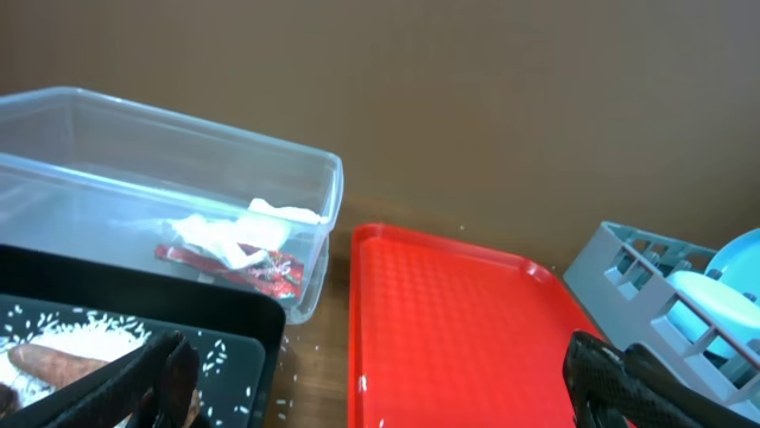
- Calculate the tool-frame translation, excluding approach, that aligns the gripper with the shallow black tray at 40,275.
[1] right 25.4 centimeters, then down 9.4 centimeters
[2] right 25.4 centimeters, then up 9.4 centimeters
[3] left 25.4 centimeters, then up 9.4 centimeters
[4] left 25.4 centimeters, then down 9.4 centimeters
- 4
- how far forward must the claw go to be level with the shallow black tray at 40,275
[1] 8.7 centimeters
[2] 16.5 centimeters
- 2
